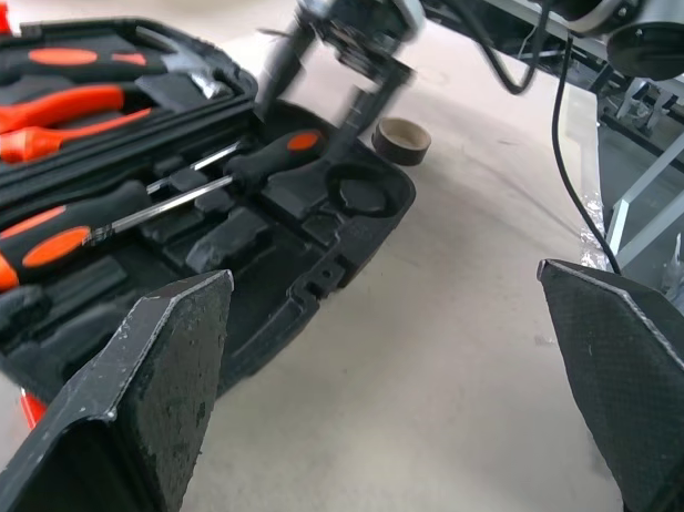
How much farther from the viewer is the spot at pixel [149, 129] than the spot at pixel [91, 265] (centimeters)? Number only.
4.9

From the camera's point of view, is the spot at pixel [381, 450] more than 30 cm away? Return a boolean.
false

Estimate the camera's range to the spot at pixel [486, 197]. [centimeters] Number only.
36.7

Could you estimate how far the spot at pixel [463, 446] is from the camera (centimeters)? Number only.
20.1

